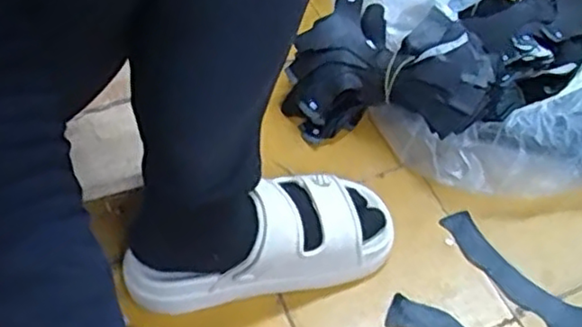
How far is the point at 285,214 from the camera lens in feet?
1.936

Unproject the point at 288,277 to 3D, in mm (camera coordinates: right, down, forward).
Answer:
(-1, 103, 615)

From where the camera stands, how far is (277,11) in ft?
1.320

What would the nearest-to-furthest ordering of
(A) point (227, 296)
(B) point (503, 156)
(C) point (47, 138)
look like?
(C) point (47, 138)
(A) point (227, 296)
(B) point (503, 156)

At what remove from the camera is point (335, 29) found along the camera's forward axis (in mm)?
751

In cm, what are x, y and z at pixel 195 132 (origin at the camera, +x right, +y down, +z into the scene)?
(-6.5, -2.2, 46.9)

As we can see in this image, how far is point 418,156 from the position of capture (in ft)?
2.343

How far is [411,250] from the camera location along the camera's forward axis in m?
0.668

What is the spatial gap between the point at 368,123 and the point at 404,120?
4.6cm

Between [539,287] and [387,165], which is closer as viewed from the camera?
[539,287]

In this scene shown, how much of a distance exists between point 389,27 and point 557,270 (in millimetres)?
319

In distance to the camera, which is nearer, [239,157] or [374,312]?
[239,157]

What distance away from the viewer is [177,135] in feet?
1.535

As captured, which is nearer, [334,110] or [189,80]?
[189,80]

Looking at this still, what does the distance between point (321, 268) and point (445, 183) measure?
0.582 feet

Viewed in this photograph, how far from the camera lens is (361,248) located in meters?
0.619

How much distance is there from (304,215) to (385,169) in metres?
0.157

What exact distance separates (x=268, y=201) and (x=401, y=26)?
0.292 m

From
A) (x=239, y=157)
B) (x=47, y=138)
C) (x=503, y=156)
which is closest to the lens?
(x=47, y=138)

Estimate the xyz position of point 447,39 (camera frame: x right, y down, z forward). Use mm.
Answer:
(165, -131, 688)

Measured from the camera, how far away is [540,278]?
0.647 meters

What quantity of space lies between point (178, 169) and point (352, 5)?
348mm

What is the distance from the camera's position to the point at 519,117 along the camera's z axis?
2.203 feet
